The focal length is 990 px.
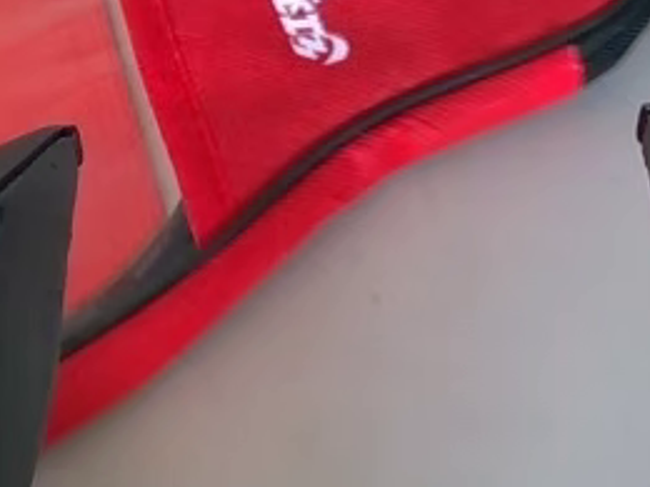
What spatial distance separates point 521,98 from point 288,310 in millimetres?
74

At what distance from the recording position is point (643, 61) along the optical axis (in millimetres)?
249

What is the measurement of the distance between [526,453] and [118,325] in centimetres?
8.7

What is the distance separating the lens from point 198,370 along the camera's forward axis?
21.3cm

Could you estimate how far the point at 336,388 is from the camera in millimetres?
210

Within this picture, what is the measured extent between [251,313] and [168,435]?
31 millimetres

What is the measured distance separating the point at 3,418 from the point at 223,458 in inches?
4.35

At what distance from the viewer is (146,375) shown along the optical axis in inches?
8.42

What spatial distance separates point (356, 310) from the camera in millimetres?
218

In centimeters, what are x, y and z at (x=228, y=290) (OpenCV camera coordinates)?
(-2.1, 1.0, 21.9)

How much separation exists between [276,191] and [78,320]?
0.05 metres

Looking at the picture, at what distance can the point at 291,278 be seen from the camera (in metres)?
0.22

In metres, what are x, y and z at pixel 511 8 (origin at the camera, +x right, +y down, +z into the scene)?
(0.046, -0.058, 0.241)

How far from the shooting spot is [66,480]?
0.20m

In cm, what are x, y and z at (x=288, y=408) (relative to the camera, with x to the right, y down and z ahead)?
(-0.8, 3.3, 20.8)

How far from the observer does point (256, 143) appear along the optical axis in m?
0.23

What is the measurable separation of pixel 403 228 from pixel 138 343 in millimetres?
65

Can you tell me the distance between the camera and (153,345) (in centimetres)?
21.4
